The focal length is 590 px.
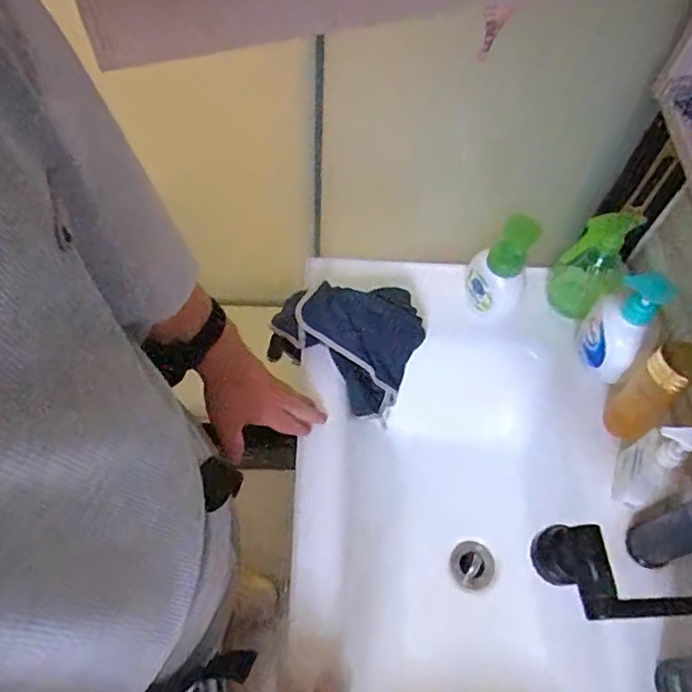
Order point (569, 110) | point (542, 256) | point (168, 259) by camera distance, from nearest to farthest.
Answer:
1. point (168, 259)
2. point (569, 110)
3. point (542, 256)

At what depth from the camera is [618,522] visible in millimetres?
702

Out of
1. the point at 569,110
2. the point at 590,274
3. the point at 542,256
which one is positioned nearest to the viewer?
the point at 569,110

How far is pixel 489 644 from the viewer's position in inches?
30.42

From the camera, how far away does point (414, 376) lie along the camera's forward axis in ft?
2.838

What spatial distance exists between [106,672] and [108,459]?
11.7 cm

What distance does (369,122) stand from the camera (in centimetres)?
80.0

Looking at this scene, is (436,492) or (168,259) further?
(436,492)

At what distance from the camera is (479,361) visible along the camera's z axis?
0.832 m

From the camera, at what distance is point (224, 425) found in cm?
66.0

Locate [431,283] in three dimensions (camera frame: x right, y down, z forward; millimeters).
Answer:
(120, -88, 835)

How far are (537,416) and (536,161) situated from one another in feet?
1.096

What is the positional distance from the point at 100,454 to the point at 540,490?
63.4 cm

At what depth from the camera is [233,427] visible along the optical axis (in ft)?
2.183

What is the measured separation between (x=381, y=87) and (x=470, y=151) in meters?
0.137

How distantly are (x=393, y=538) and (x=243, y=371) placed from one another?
366 mm

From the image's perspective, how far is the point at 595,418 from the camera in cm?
76.9

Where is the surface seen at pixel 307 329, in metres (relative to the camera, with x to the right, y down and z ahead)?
(-0.050, -0.021, 0.766)

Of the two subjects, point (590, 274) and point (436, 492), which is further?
point (436, 492)

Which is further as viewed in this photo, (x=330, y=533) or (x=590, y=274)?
(x=330, y=533)

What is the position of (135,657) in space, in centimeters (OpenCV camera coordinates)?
(-12.4, 18.4, 34.8)

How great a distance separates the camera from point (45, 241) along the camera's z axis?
309 mm

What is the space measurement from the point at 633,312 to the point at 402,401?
0.335m
